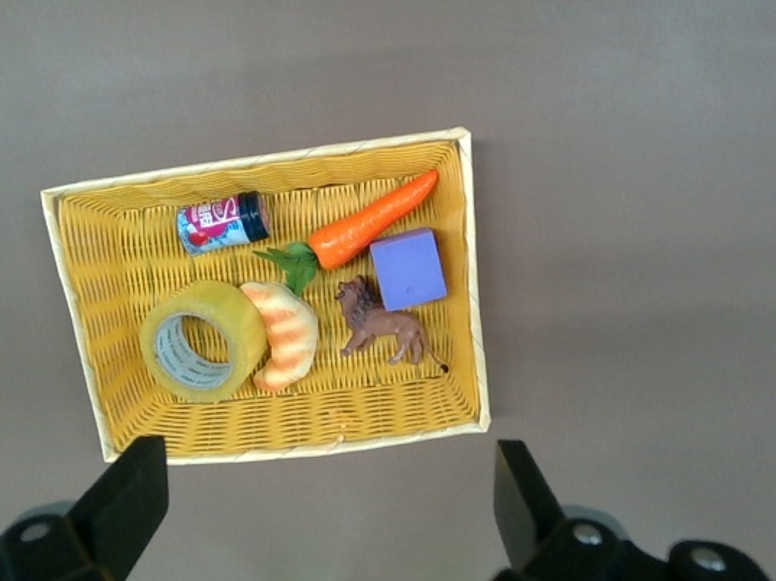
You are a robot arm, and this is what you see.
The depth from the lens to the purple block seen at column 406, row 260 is 51 centimetres.
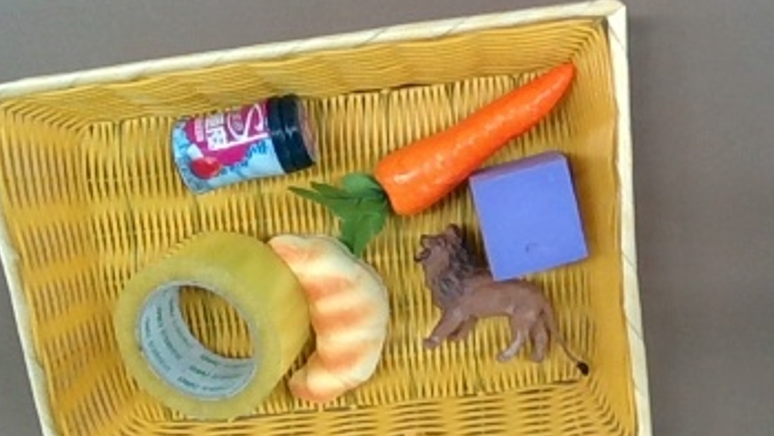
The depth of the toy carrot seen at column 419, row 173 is 53 centimetres.
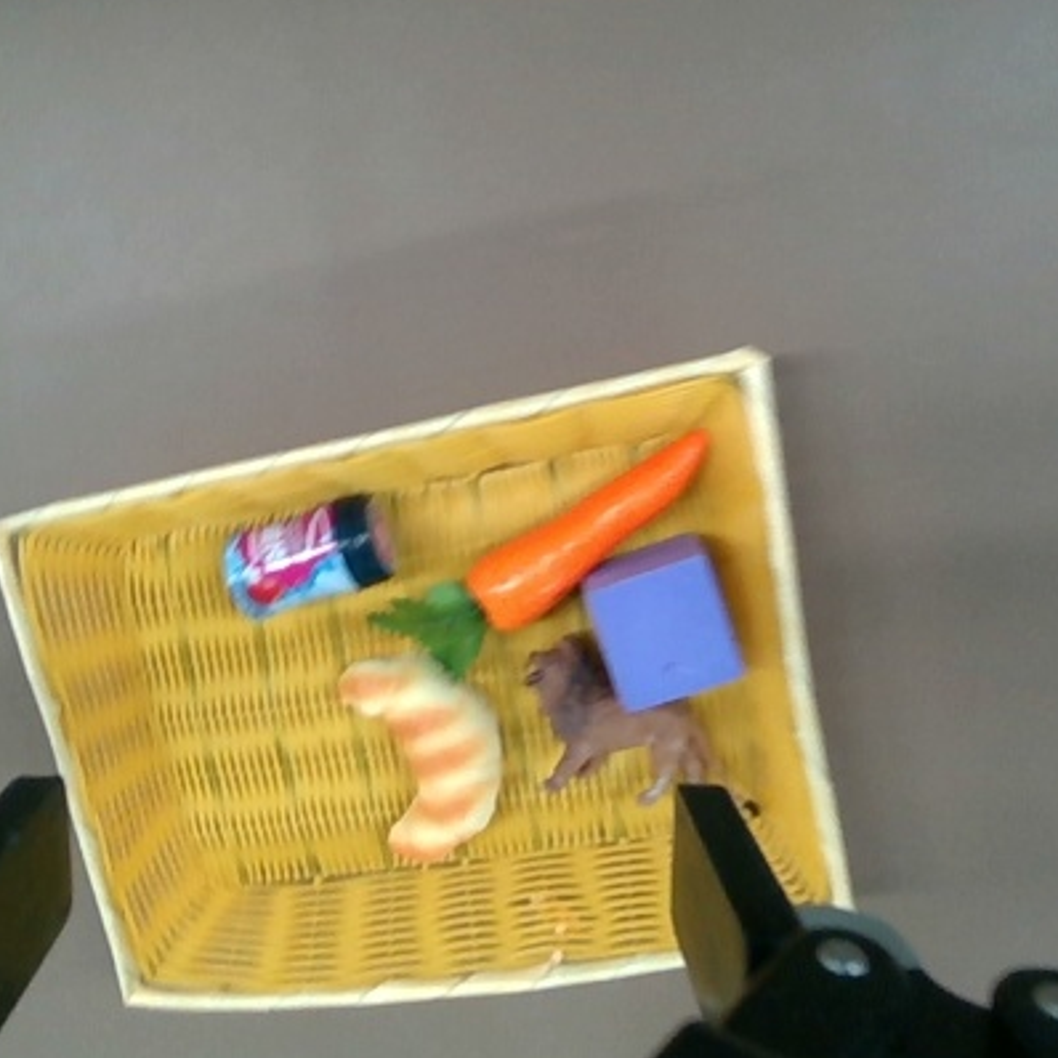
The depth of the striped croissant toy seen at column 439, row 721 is 53 centimetres.
